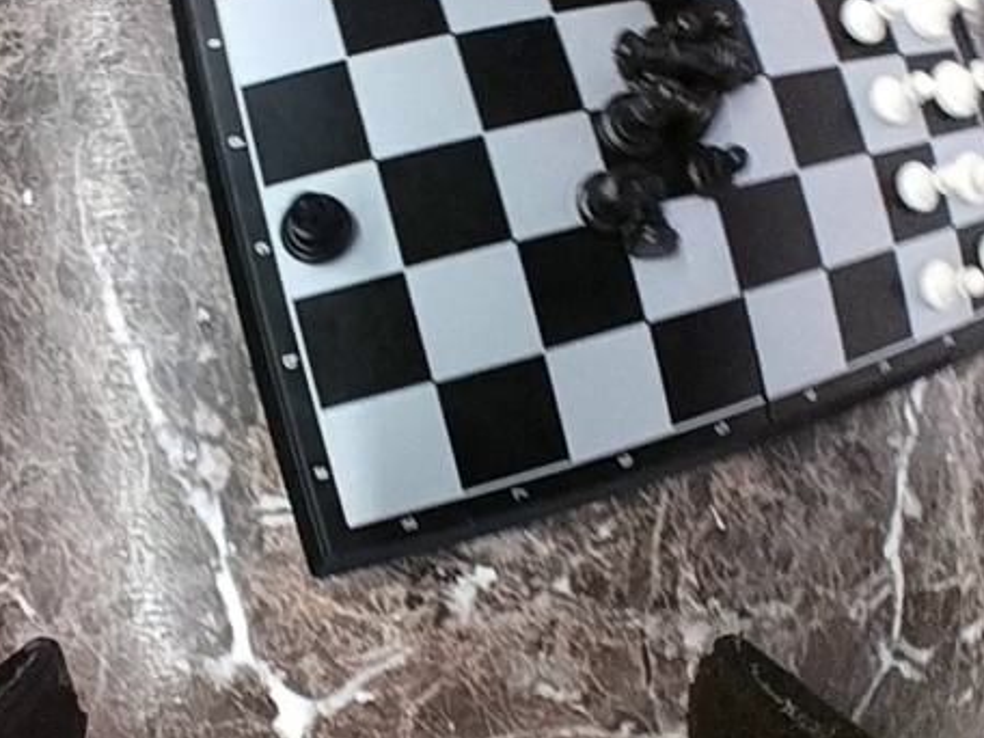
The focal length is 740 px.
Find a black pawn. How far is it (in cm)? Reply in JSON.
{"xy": [320, 227], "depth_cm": 19.3}
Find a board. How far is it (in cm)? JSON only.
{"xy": [482, 370], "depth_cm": 20.0}
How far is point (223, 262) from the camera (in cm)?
21.6
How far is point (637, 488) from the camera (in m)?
0.200
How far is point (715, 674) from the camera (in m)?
0.091
